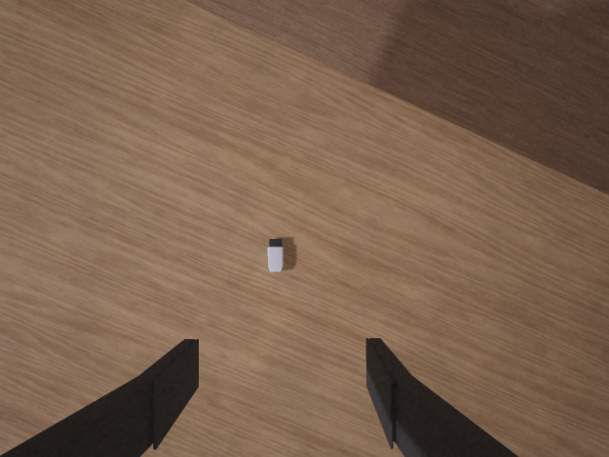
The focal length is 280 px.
I want to know the distance between the gripper fingertips and the plug. I need it in centimetres. Round it. 19 cm
I want to know the distance between the gripper fingertips and the spot at pixel x=265, y=443. I need it in centimetres. Round it. 26 cm
I want to know the distance between the gripper fingertips and the spot at pixel x=239, y=407. I need it in centimetres. Round it. 24 cm
I want to know the distance between the gripper fingertips and the spot at pixel x=190, y=337. I need it in centimetres. Round it. 23 cm
